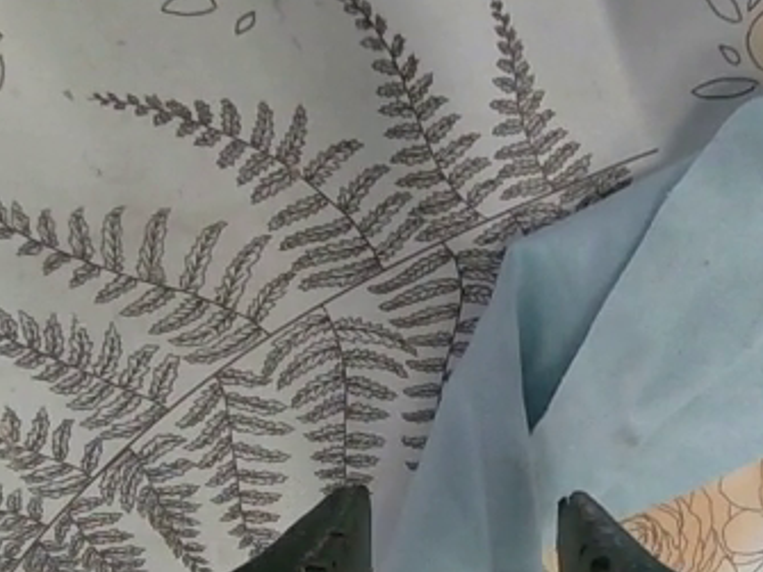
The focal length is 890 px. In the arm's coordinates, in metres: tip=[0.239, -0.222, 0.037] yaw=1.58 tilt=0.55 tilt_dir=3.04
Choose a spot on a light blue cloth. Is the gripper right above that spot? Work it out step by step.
Light blue cloth: pixel (698, 352)
Where the gripper would land: (456, 476)
Offset right in the image ≈ 0.044 m
Offset up in the image ≈ 0.022 m
Image right, in the arm's axes = (cos(yaw), sin(yaw)) = (cos(1.58), sin(1.58)) = (-0.009, 1.000)
Image up, in the arm's axes = (-sin(yaw), cos(yaw)) = (-1.000, -0.009)
Move = offset right × image right + offset up × image up = 0.044 × (-0.009, 1.000) + 0.022 × (-1.000, -0.009) = (-0.022, 0.044) m
Goal = tip + move = (0.239, -0.222) + (-0.022, 0.044) = (0.217, -0.178) m
Length of the move = √((-0.022)² + 0.044²) = 0.049 m
Lined up (within 0.02 m)? 0.049 ≥ 0.02, so no
